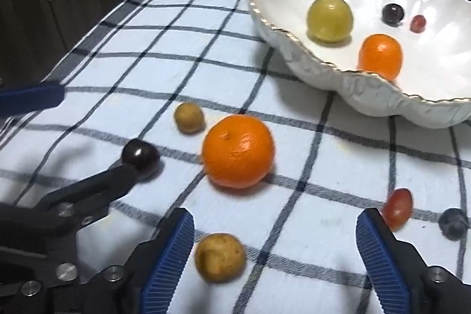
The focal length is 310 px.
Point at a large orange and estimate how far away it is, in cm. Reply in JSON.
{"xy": [238, 149], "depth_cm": 17.6}
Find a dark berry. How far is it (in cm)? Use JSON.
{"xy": [454, 223], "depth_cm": 16.9}
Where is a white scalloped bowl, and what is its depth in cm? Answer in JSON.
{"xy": [463, 70], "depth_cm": 28.5}
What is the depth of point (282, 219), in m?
0.18
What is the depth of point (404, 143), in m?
0.23
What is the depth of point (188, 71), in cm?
27.0
